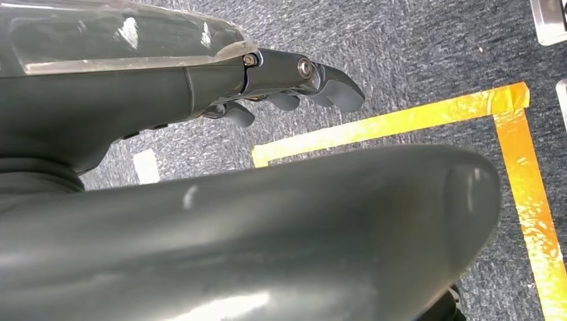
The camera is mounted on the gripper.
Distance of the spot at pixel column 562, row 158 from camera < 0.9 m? Yes
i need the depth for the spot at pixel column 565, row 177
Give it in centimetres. Roughly 58.5 cm
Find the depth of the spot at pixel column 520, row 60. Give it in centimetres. Roughly 59.4 cm
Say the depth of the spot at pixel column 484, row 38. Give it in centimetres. Roughly 61.8 cm
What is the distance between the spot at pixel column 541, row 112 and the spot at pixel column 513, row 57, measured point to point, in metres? Roughly 0.127 m
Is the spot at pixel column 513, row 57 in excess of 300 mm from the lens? Yes
